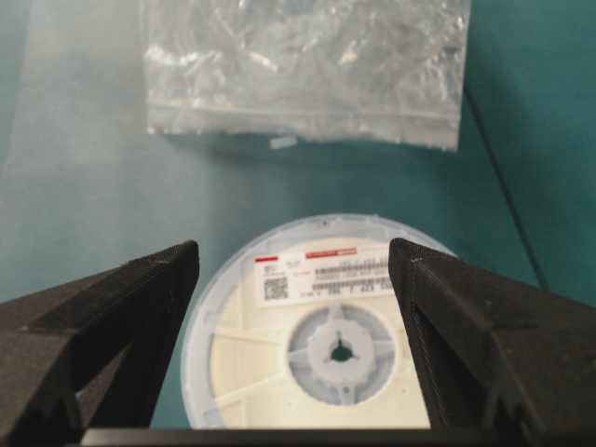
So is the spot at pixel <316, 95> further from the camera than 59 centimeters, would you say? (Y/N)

N.

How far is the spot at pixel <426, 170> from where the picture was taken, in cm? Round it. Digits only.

40

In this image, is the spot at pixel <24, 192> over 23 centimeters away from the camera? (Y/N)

Y.

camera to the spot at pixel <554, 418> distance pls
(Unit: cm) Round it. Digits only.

8

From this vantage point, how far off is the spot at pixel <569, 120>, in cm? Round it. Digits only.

41

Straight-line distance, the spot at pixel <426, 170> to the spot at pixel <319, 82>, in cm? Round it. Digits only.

10

